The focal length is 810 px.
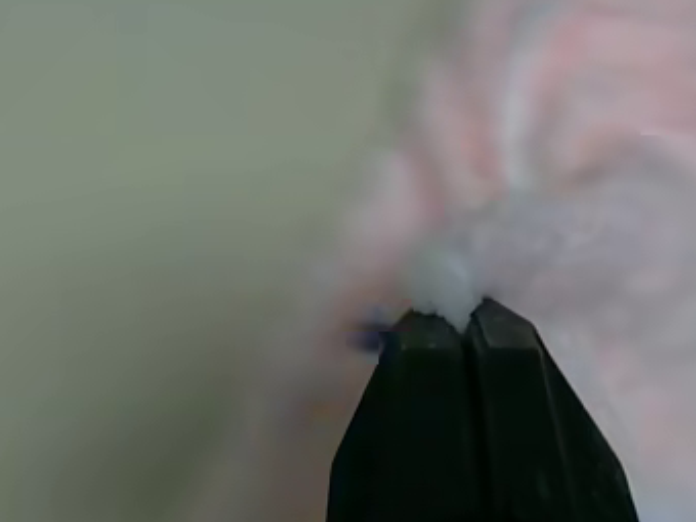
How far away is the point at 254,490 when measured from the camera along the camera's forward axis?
157mm

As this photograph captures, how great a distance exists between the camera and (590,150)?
0.519ft

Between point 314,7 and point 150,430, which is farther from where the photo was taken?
point 314,7

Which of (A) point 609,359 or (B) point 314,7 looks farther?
(B) point 314,7

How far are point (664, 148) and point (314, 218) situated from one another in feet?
0.253

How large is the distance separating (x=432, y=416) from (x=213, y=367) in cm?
8.5

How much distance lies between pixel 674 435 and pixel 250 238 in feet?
0.321

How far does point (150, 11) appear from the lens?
208 mm

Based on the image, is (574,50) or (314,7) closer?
(574,50)

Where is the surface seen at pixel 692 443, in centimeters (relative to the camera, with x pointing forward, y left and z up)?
(15.8, -6.9, -3.6)

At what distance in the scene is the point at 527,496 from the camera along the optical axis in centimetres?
8.0

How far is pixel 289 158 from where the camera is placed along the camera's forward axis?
7.59 inches

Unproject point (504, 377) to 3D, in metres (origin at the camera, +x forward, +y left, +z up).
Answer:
(0.098, -0.019, -0.014)

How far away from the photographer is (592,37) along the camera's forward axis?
164mm

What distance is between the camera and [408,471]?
8.4cm

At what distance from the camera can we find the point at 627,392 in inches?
6.18

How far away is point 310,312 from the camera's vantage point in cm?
16.5

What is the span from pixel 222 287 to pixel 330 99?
0.057 meters

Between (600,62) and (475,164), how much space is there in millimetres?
35

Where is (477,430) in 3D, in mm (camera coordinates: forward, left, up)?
(91, -15, -19)
